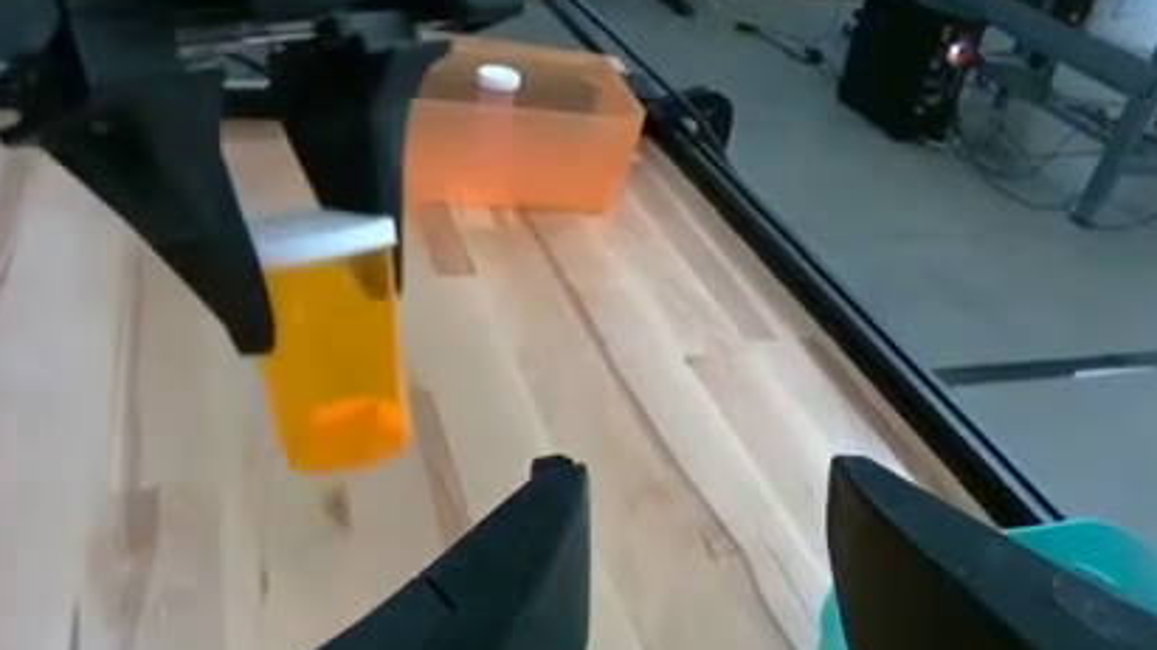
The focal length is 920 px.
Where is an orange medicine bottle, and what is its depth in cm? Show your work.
Position in the image: (336, 336)
Edges: (320, 210), (345, 468)
Apparent span = √((345 − 320)² + (468 − 210)²) = 259 px
Physical span ≈ 7.5 cm
Distance from the camera = focal length × physical span ÷ apparent span = 920 × 7.5 ÷ 259 = 26.6 cm
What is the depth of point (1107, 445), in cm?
202.1
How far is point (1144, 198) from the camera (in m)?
3.414
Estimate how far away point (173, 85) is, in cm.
20.4
